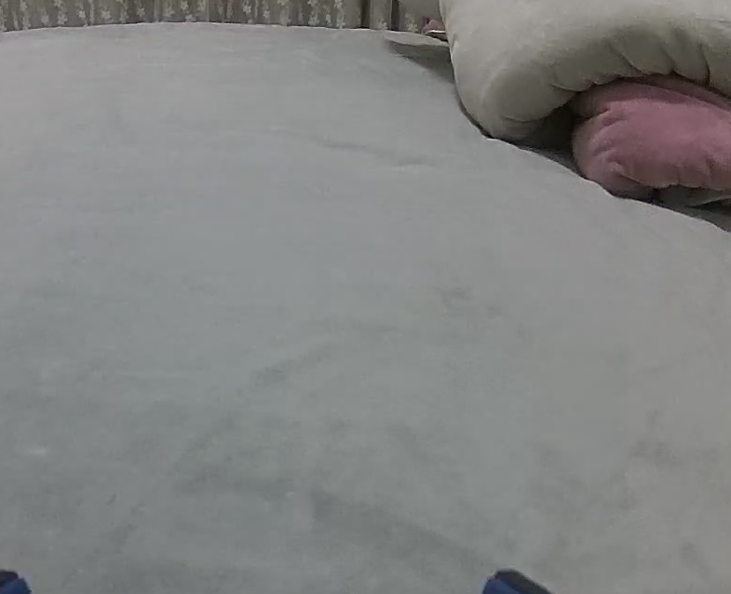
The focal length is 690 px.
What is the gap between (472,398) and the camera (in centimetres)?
20.5

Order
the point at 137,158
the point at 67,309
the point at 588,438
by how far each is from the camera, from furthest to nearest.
the point at 137,158, the point at 67,309, the point at 588,438

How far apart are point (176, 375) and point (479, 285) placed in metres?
0.130

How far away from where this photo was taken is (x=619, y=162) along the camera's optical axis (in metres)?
0.463

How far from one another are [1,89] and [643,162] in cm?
62.2

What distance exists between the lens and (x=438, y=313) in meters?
0.252

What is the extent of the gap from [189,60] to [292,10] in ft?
5.123

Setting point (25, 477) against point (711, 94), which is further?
point (711, 94)

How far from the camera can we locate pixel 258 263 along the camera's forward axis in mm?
273

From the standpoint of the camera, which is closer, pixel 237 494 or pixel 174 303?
pixel 237 494

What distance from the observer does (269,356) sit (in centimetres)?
21.3

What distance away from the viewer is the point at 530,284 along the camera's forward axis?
285mm

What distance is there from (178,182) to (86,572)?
26.6cm

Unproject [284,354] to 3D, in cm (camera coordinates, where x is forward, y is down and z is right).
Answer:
(21.6, 1.8, -2.5)

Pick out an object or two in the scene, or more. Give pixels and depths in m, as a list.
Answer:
- rolled grey duvet (568,30): 0.476 m
- pink blanket (708,151): 0.428 m
- bare bed cover (242,300): 0.244 m

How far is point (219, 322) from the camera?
9.05 inches

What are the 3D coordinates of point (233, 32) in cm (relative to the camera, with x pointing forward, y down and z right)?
(116.5, -47.9, -21.7)

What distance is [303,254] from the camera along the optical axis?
0.286 metres
